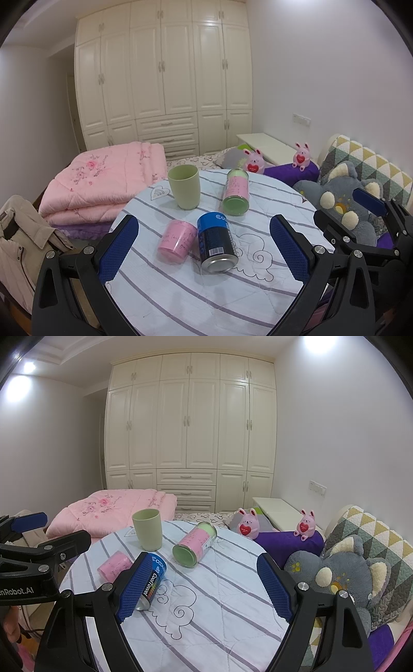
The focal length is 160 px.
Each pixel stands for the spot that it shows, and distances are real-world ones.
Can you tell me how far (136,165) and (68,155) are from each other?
261.4cm

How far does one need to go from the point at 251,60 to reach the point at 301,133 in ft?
4.206

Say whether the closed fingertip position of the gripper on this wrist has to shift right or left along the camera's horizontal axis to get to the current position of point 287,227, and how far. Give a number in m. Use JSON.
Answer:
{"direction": "right", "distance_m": 0.053}

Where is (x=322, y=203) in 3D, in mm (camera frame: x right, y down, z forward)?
(616, 169, 640)

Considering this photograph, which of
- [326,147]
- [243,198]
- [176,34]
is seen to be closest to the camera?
[243,198]

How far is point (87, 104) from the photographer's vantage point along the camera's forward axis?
151.3cm

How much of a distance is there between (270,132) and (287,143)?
1.103 feet

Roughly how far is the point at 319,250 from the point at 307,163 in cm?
94.8

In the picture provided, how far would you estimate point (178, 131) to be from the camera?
1982mm

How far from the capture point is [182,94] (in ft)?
5.858

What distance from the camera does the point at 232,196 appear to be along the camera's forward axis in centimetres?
35.5

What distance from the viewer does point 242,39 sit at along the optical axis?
5.084 feet

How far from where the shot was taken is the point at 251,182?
0.499 m

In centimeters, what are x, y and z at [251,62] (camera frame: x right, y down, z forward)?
(66.1, -146.6, 173.4)

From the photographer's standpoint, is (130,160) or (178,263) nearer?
(178,263)

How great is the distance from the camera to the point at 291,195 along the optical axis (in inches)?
16.61

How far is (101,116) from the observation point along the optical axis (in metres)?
1.641

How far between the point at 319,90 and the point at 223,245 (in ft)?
4.392

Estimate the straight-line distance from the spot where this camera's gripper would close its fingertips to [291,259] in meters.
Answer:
0.080

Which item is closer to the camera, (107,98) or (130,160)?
(130,160)

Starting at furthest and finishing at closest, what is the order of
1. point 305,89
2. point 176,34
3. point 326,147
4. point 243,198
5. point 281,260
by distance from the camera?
point 176,34 > point 305,89 > point 326,147 > point 243,198 > point 281,260

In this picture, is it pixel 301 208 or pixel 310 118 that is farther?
pixel 310 118

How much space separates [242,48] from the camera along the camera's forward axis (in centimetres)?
162.5

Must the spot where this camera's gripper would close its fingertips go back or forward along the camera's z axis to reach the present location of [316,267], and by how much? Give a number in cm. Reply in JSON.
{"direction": "back", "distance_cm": 8.1}

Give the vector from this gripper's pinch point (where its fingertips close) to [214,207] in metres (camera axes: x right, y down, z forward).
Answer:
(0.031, 0.063, 0.279)

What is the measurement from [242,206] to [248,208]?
17mm

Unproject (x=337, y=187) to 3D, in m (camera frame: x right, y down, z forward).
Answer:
(0.691, 0.088, 0.597)
